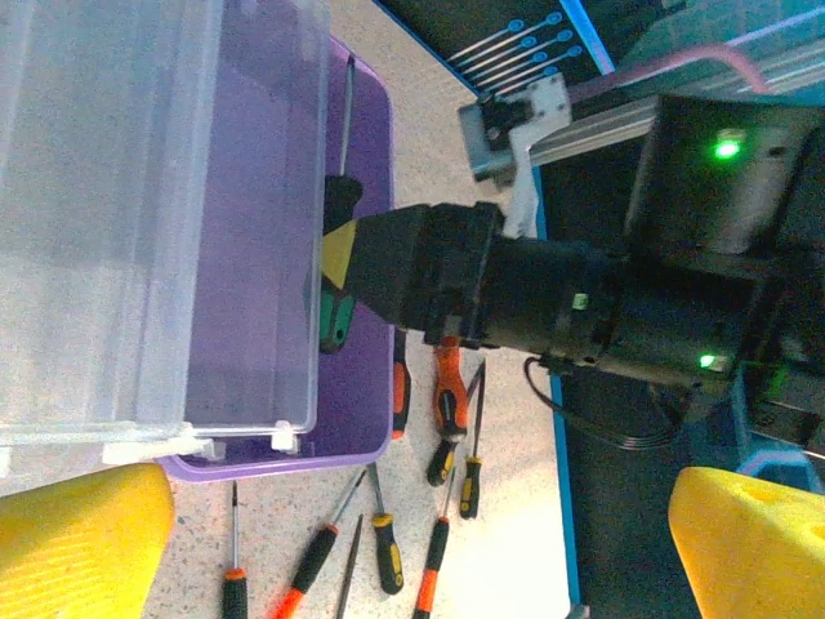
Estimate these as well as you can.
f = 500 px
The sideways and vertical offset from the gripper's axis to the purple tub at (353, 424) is 43 mm to the left and 142 mm down.
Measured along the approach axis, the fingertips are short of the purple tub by 188 mm.
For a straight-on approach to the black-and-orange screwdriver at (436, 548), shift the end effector 16 mm to the right and 323 mm down.
